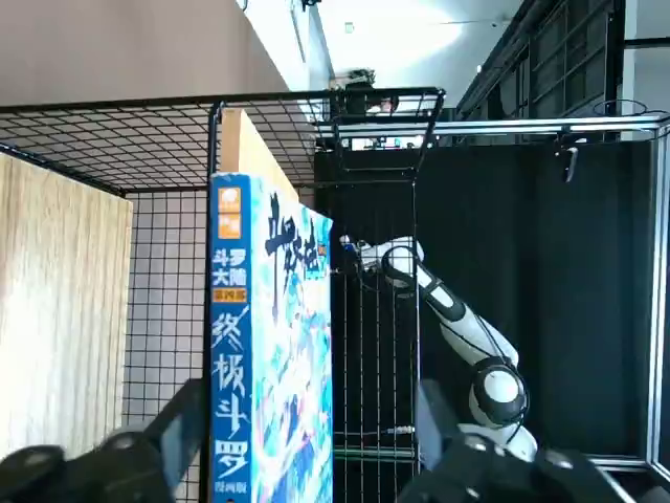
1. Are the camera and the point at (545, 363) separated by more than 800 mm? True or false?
true
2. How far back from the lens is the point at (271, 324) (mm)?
roughly 153 mm
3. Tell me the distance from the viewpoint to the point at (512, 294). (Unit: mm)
roughly 1385 mm
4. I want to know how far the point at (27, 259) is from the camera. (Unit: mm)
roughly 239 mm
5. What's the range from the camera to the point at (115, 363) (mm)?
roughly 320 mm
